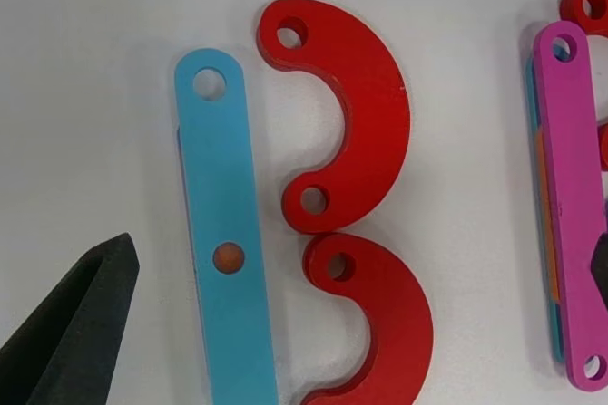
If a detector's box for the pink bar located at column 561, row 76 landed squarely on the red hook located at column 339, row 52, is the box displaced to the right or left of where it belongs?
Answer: left
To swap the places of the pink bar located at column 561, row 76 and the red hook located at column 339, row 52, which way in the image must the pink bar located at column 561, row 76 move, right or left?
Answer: left
